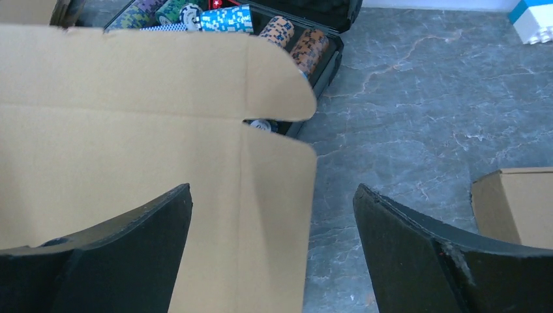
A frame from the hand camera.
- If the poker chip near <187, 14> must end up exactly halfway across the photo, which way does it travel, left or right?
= right
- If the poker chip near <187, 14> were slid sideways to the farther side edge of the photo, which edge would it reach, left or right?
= right
